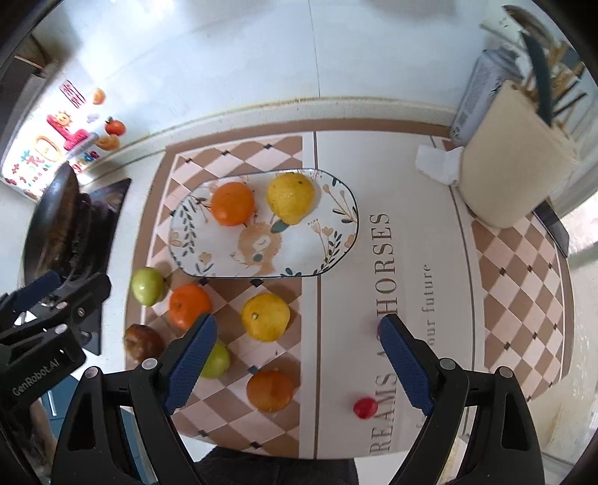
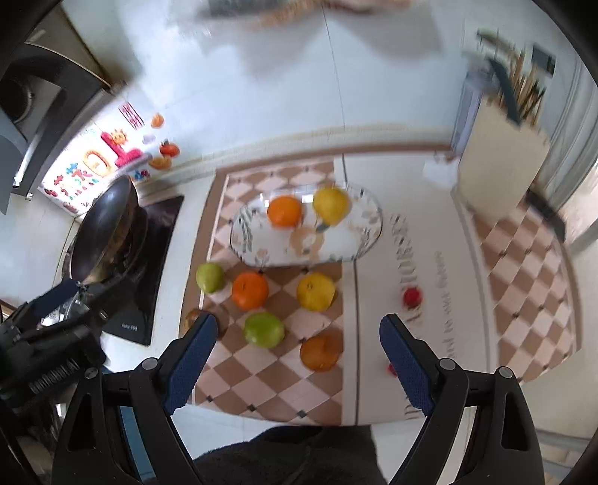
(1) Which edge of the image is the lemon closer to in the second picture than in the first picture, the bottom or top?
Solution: bottom
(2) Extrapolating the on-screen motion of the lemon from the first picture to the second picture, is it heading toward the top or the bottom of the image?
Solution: the bottom
